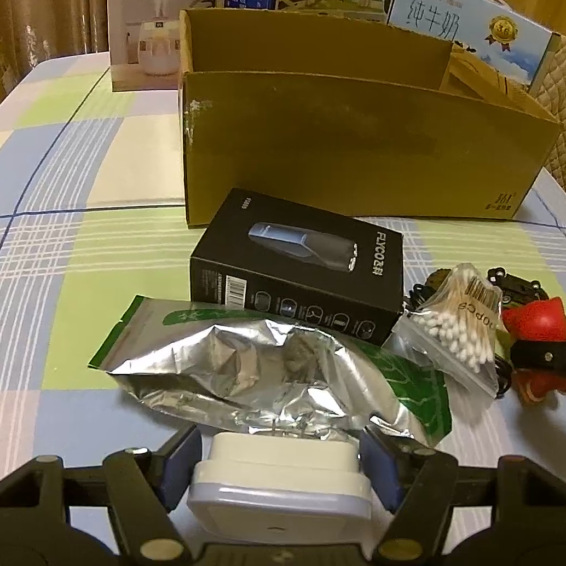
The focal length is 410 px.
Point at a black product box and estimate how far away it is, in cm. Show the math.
Position in the image: (270, 255)
Edges: (199, 241), (401, 289)
Span in the image = √((401 − 199)² + (289 − 241)²) = 208 px
Physical span ≈ 12.5 cm
Distance = focal length × physical span ÷ span in the image = 410 × 12.5 ÷ 208 = 24.6 cm
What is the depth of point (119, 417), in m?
0.214
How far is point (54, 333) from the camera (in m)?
0.239
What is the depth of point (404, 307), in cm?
23.7
